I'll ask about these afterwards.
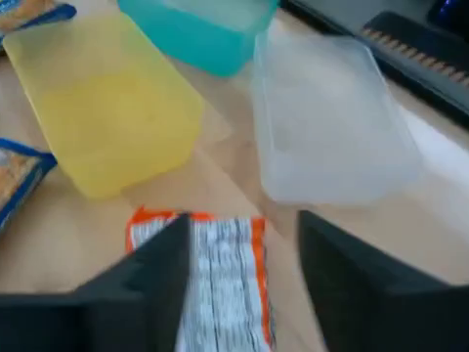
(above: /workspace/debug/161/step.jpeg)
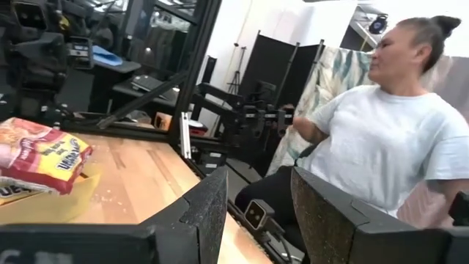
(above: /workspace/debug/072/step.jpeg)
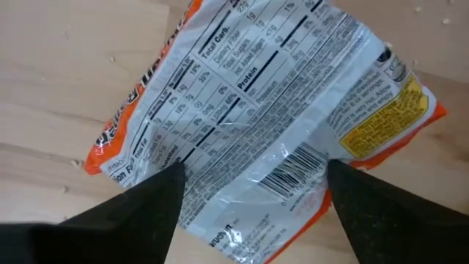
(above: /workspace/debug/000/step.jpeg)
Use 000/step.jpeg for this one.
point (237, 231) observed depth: 4.3 inches
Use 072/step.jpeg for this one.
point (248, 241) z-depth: 17.1 inches
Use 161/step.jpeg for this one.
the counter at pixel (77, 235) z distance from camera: 9.8 inches
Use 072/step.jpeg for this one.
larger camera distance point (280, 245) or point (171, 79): point (171, 79)
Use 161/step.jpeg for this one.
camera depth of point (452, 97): 16.4 inches
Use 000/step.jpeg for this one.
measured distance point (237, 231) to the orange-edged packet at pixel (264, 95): 2.5 inches
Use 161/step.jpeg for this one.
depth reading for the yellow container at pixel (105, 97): 13.6 inches
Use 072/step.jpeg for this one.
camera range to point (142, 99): 26.9 inches
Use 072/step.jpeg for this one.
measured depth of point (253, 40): 132.9 inches
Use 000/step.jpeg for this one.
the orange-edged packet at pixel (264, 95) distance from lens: 3.7 inches
